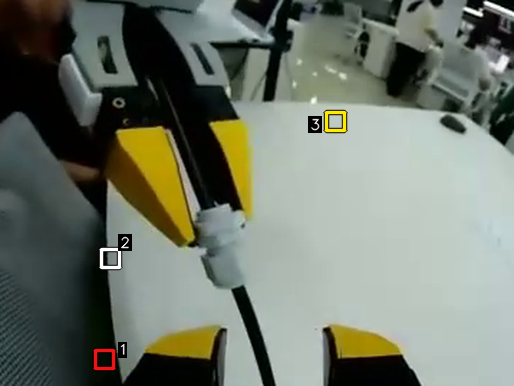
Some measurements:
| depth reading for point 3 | 66.3 centimetres |
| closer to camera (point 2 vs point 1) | Point 1 |
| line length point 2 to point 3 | 55.0 centimetres |
